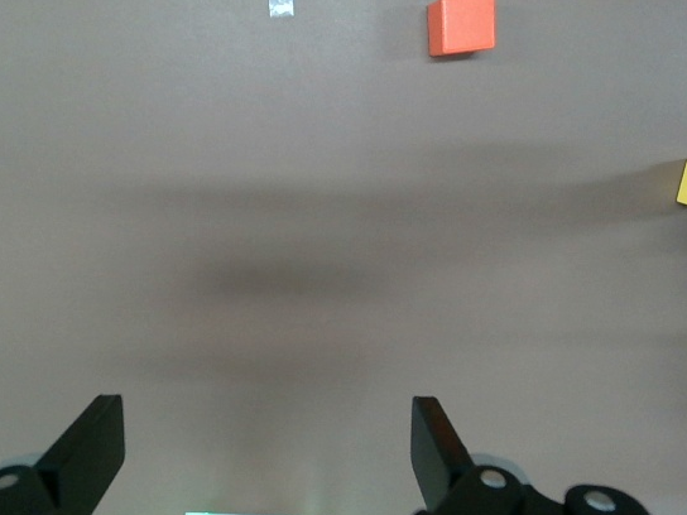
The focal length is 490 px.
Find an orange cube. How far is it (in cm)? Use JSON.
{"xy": [460, 20], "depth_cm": 44.9}
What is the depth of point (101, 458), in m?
0.14
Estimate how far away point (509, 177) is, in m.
0.54
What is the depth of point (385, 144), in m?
0.53
